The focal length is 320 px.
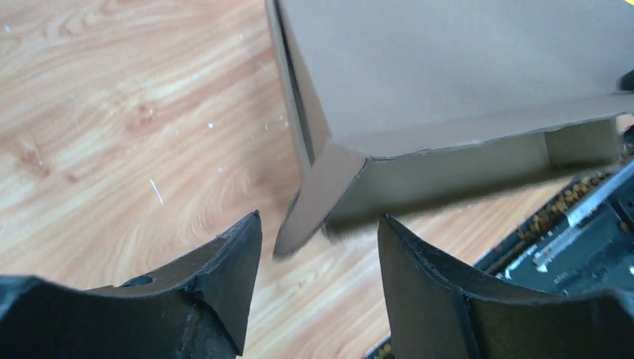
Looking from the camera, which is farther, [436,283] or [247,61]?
[247,61]

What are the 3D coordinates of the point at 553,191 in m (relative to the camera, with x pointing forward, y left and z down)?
(0.319, -0.231, 0.009)

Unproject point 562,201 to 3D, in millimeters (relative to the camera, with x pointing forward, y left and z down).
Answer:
(328, -246, 20)

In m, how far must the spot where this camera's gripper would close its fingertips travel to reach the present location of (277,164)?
0.143

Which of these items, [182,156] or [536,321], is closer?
[536,321]

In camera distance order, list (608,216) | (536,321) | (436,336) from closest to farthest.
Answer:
1. (536,321)
2. (436,336)
3. (608,216)

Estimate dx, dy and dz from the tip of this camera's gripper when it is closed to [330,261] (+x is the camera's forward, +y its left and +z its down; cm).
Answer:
(12.7, -0.8, 5.0)

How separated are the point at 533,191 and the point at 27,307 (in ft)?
1.226

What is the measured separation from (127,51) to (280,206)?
190 millimetres

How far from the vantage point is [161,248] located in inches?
10.17

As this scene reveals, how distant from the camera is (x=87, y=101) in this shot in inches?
10.53

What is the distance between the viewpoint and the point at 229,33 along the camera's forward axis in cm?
29.5

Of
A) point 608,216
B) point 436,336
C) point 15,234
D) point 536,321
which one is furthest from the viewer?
point 608,216

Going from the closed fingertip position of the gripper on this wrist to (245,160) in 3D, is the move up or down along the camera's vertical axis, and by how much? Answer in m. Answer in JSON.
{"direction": "up", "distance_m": 0.036}

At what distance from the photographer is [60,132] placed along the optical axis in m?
0.261

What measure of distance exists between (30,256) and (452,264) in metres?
0.303

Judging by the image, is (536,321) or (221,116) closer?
(536,321)

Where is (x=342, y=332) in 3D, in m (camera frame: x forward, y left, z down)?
(0.269, -0.016, 0.125)

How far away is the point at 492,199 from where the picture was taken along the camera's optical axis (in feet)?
1.005

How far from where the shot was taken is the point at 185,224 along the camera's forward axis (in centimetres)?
26.4

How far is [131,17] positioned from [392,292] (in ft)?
1.041

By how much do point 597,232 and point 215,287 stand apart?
0.386 meters

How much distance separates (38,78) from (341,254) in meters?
0.292

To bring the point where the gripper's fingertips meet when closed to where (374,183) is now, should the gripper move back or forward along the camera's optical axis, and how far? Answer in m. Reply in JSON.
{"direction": "forward", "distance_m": 0.132}

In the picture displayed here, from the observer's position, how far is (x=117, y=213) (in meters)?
0.258

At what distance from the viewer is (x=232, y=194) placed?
273mm

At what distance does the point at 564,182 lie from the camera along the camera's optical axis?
0.325 meters
